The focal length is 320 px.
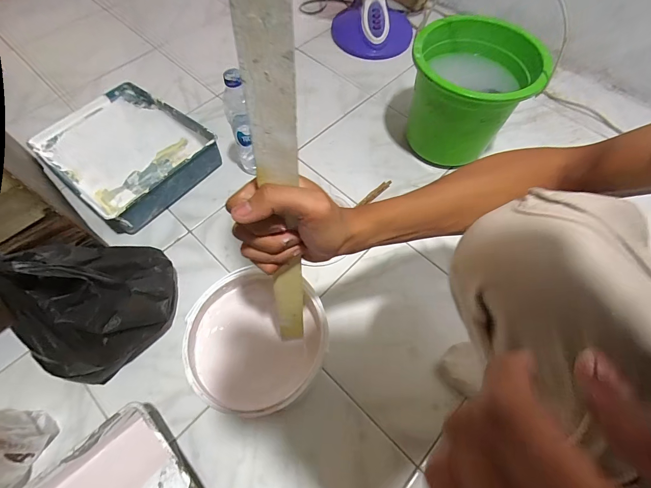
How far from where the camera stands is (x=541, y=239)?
0.23 meters

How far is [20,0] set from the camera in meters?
1.01

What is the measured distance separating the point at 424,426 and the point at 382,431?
6.9 centimetres

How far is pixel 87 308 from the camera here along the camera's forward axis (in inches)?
17.54

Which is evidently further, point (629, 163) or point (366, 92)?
point (366, 92)

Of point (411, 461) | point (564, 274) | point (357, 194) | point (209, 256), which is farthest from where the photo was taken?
point (357, 194)

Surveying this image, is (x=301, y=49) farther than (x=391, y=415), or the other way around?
(x=301, y=49)

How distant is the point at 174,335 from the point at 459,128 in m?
0.68

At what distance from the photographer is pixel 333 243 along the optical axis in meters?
0.27

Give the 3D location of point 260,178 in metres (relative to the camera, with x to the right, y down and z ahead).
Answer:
(-0.047, -0.048, 0.235)

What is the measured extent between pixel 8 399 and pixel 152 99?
0.69 m

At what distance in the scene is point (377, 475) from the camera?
19.93 inches

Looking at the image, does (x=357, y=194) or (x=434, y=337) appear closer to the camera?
(x=434, y=337)

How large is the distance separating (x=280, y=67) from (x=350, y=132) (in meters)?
0.68

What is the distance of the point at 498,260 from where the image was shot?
9.63 inches

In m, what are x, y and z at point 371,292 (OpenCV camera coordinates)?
(0.091, 0.095, 0.635)

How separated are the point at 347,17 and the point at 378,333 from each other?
1.01 meters

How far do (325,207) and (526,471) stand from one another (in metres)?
0.18

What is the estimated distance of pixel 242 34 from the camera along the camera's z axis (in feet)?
0.54

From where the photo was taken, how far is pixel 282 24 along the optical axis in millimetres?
163

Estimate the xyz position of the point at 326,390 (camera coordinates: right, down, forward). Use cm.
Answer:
(0.1, 25.1, 55.4)

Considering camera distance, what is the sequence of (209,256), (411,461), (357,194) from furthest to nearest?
(357,194) > (209,256) > (411,461)

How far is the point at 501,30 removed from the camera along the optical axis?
2.243ft
